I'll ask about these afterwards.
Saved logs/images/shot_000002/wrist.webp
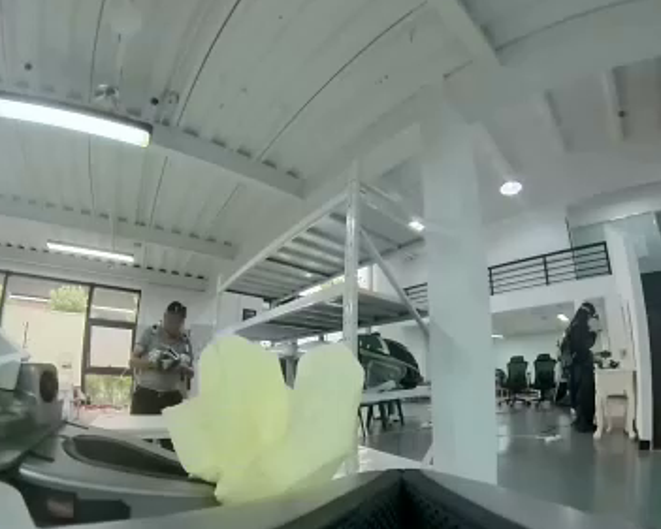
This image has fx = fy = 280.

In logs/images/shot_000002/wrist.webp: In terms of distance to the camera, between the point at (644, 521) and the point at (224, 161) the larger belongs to the point at (224, 161).
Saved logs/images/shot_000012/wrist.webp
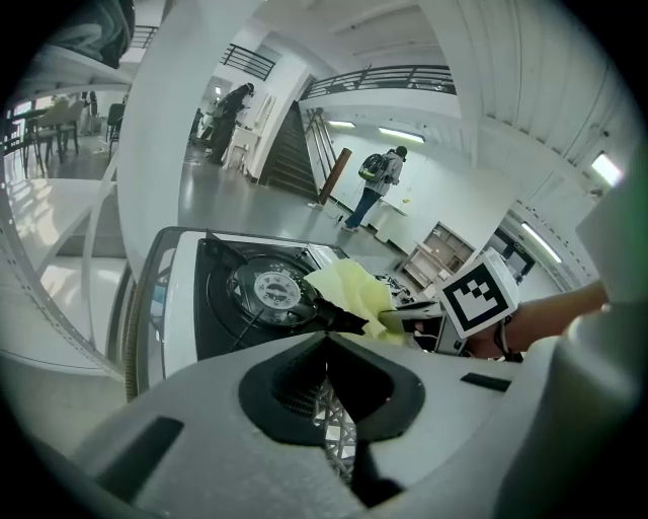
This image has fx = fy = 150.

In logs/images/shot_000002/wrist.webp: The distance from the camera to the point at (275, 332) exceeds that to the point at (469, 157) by 0.65 meters.
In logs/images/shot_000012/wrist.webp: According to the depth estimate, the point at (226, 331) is 0.13 meters from the camera.
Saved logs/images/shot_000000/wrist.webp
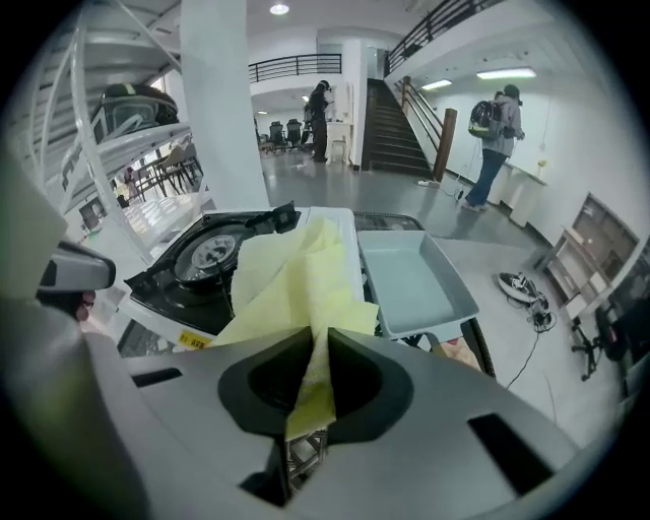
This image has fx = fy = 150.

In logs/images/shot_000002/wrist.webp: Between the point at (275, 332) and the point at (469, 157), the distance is 1.77 meters.
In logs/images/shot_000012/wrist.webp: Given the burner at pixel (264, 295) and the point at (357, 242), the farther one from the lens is the point at (357, 242).
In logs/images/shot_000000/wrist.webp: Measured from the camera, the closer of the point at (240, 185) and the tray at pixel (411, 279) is the tray at pixel (411, 279).
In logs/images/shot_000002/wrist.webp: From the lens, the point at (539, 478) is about 1.39 meters away.
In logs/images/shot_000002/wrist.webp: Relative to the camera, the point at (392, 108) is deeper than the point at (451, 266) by 0.70 meters.
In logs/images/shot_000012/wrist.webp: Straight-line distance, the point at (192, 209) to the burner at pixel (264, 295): 1.66 meters.
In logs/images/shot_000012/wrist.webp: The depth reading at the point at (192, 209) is 1.20 meters.
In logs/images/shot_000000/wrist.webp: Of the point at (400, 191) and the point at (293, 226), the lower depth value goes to the point at (293, 226).
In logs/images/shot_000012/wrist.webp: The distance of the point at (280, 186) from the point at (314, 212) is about 0.81 meters.
